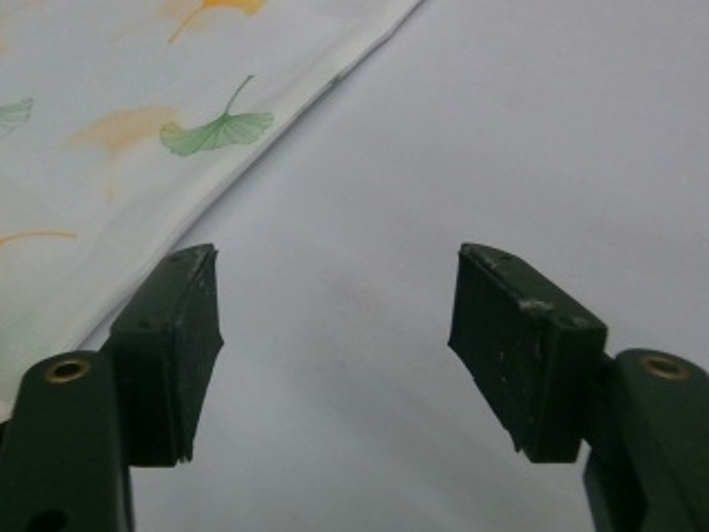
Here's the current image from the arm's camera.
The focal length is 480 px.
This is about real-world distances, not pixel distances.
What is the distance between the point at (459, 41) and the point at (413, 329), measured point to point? 152 mm.
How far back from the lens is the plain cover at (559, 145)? 198 mm.
